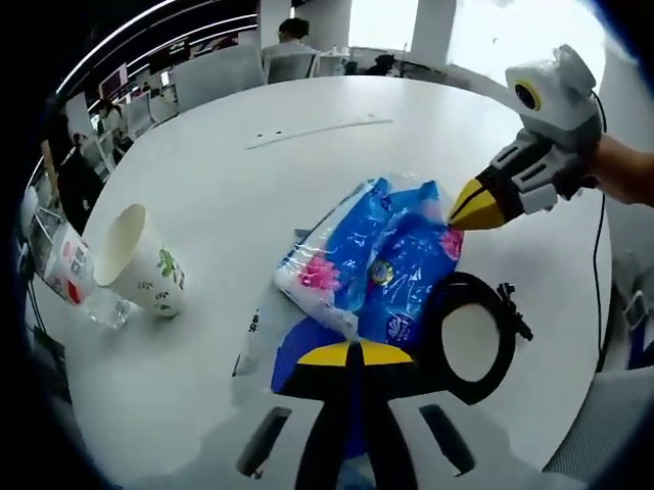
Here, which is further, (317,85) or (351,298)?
(317,85)

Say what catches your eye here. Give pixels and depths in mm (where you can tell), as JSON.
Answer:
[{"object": "round white table", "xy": [307, 153], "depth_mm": 279}, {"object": "clear plastic bottle", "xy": [66, 271]}, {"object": "short handle", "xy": [470, 342], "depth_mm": 142}]

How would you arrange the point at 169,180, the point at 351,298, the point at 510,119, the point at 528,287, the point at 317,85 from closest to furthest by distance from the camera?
the point at 351,298 < the point at 528,287 < the point at 169,180 < the point at 317,85 < the point at 510,119

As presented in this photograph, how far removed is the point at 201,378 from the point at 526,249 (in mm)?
360

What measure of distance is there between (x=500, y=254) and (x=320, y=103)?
1.608 ft

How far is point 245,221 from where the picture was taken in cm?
20.2

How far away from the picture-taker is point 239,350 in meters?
0.13

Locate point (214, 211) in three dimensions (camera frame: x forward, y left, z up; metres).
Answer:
(0.208, 0.151, 0.045)

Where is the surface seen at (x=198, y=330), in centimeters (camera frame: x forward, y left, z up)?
(13.5, 12.0, -6.3)

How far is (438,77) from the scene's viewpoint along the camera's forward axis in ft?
4.93

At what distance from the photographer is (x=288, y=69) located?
44.87 inches

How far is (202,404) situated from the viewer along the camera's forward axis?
0.333 ft

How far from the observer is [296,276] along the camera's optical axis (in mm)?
132

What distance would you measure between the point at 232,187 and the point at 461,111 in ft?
2.33

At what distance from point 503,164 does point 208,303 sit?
0.906ft

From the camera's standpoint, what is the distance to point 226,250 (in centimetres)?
18.0

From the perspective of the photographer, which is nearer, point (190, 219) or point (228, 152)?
point (190, 219)

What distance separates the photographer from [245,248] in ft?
0.60
